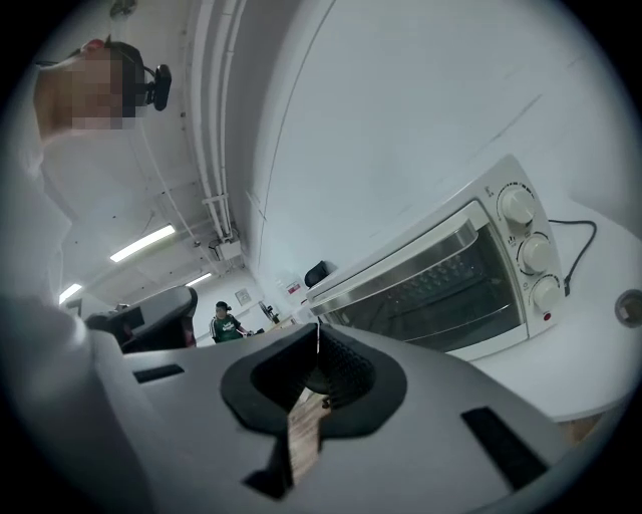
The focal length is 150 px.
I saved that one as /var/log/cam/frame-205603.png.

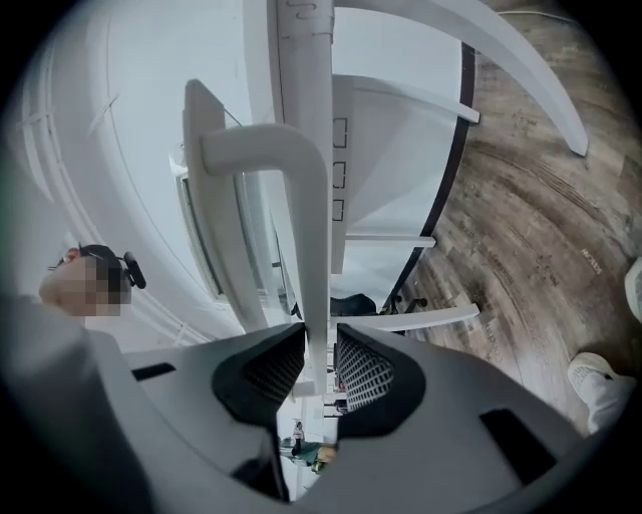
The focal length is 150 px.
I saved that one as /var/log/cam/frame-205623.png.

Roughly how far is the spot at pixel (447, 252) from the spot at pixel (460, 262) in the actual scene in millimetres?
110
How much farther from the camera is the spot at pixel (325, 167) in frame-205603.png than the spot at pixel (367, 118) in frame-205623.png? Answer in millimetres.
369
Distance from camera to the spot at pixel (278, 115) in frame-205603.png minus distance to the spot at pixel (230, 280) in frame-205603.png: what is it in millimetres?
-4029
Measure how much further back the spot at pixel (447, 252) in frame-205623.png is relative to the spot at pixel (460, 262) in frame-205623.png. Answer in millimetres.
97
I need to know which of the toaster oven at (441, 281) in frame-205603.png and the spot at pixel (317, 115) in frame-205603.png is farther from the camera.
spot at pixel (317, 115) in frame-205603.png
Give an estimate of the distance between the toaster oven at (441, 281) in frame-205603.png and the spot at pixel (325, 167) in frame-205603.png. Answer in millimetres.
846
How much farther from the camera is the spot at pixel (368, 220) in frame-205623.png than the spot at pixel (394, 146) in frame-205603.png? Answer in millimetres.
312
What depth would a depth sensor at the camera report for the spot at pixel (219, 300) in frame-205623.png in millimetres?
372
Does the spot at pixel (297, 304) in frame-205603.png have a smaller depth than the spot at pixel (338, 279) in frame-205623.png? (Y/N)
N
